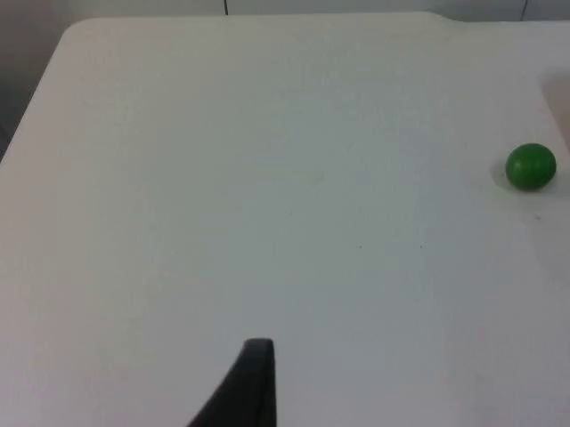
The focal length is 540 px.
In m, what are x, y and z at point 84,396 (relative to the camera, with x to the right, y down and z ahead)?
(-0.151, 0.128, 0.408)

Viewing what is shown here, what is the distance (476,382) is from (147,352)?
0.251 meters

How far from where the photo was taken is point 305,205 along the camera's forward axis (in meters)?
0.527

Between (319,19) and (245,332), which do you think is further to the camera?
(319,19)

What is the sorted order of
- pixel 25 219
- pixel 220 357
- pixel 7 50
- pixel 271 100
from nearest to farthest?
pixel 220 357 → pixel 25 219 → pixel 271 100 → pixel 7 50

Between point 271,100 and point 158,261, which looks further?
point 271,100

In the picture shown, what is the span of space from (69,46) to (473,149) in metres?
0.521

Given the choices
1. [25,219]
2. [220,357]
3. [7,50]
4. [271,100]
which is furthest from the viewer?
[7,50]

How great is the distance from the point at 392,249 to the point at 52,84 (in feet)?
1.492

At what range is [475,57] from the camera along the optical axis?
26.75 inches

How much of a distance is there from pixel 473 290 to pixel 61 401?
334 mm

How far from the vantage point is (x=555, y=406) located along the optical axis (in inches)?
15.60

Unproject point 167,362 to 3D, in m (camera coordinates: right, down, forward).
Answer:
(-0.093, 0.107, 0.423)

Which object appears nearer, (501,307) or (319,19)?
(501,307)

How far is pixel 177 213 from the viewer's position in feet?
1.719

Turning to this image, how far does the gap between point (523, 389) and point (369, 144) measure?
0.284 metres

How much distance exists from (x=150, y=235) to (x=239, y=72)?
0.264 m

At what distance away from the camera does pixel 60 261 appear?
1.604 ft

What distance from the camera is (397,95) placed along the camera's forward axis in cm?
63.5

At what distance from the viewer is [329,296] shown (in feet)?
1.506

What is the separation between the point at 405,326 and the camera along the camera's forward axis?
0.440 m

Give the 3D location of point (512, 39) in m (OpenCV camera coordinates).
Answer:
(0.286, -0.235, 0.704)

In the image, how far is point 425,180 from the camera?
1.787ft
